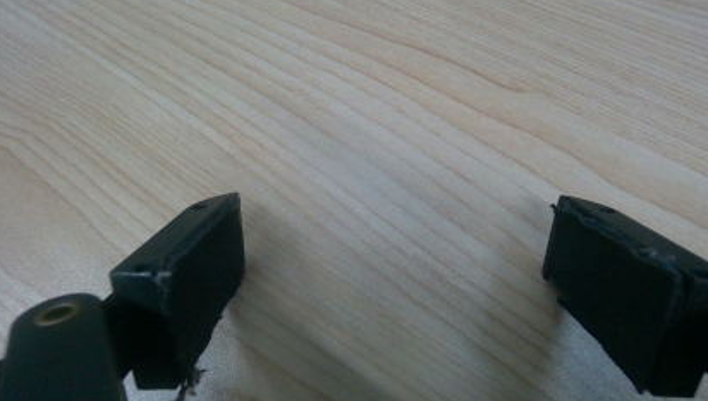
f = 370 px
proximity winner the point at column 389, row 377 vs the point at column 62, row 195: point at column 389, row 377
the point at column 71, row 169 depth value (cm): 12.5
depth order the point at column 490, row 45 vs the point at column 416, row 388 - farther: point at column 490, row 45
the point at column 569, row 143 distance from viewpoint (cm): 11.9
